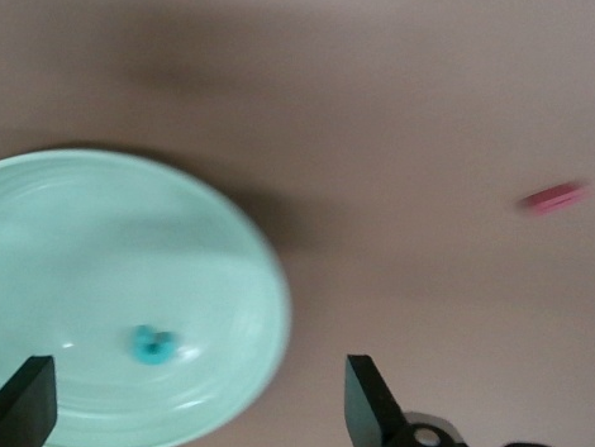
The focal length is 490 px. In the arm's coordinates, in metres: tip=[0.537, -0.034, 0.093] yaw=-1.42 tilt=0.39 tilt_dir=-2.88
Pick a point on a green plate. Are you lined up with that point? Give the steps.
Green plate: at (104, 262)
Going straight down, the gripper lands at: (202, 222)
Gap right in the image ≈ -0.053 m
Gap up in the image ≈ -0.023 m
Image right, in the arm's axes = (cos(yaw), sin(yaw)) = (cos(-1.42), sin(-1.42)) = (0.150, -0.989)
Image up, in the arm's axes = (-sin(yaw), cos(yaw)) = (0.989, 0.150)
Move = gap right × image right + gap up × image up = -0.053 × (0.150, -0.989) + (-0.023) × (0.989, 0.150) = (-0.031, 0.049) m
Goal = tip + move = (0.537, -0.034) + (-0.031, 0.049) = (0.506, 0.015) m
Distance to move = √((-0.031)² + 0.049²) = 0.058 m
Lined up (within 0.02 m)? 0.058 ≥ 0.02, so no
